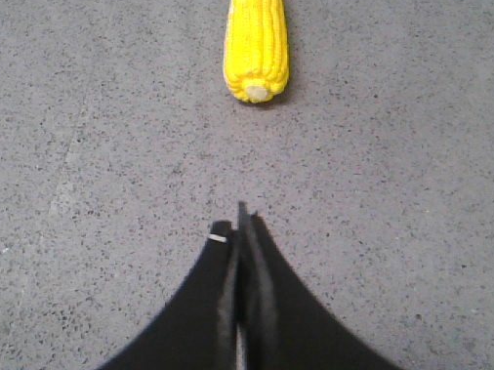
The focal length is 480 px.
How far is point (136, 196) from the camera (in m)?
0.331
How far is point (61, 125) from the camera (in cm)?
37.6
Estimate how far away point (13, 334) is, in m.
0.275
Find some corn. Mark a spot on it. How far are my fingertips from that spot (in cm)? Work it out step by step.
Where the fingertips would meet: at (243, 256), depth: about 11.7 cm
Corn: at (255, 43), depth: about 36.7 cm
Forward = object depth - fingertip depth = 36.7 - 11.7 = 25.0 cm
Right of the fingertips: about 1.5 cm
Down from the fingertips: about -9.4 cm
Straight-line distance = sqrt(forward^2 + right^2 + down^2) = sqrt(25.0^2 + 1.5^2 + (-9.4)^2) = 26.8 cm
